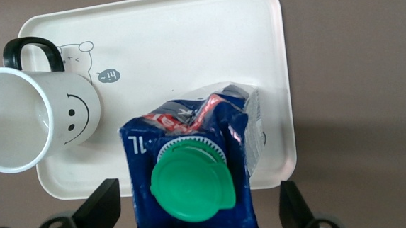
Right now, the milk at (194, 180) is 6.1 cm from the gripper tips.
